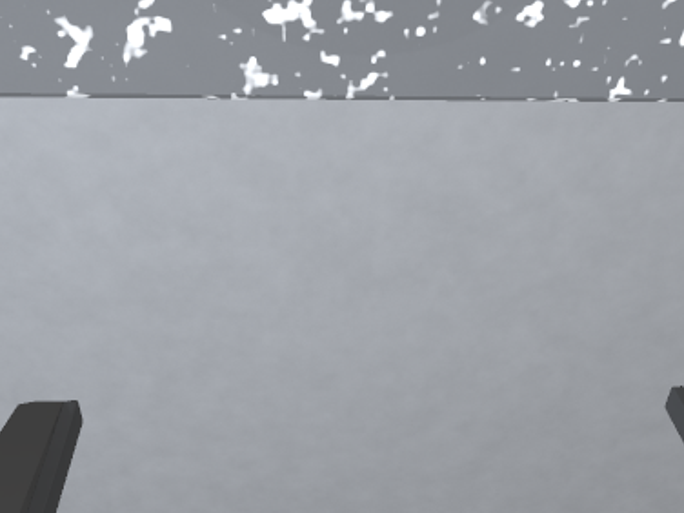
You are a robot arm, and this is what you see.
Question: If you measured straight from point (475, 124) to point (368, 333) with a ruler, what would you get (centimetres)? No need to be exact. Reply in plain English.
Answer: The direct distance between point (475, 124) and point (368, 333) works out to 45 centimetres.

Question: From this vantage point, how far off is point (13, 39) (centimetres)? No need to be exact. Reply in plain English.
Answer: Point (13, 39) appears at a camera distance of 17 centimetres.

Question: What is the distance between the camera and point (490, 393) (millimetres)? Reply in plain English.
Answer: Point (490, 393) lies at roughly 1521 millimetres from the camera.

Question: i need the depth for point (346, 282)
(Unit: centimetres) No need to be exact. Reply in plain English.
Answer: From where the picture was taken, point (346, 282) is about 133 centimetres away.

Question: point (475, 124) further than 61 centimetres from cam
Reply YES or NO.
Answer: YES

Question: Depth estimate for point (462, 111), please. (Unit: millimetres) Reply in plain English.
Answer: Point (462, 111) is at a depth of 1146 millimetres.

